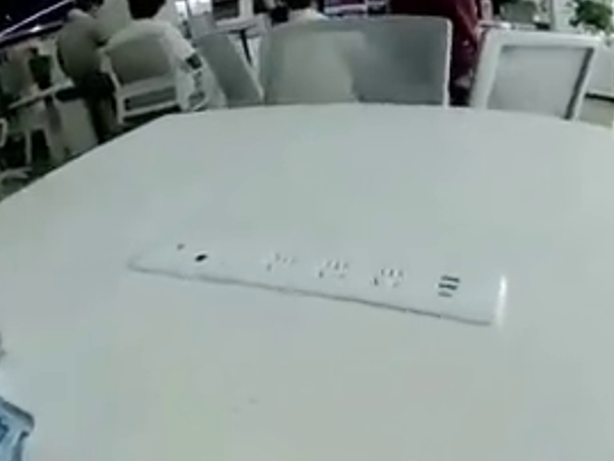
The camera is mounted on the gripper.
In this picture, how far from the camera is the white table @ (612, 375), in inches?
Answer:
9.4 inches
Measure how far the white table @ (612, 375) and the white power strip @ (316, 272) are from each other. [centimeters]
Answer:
22.4 centimeters
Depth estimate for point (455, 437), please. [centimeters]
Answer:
21.5 centimeters
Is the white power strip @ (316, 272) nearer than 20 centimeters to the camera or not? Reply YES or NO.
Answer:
NO
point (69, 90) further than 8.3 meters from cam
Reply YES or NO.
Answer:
NO
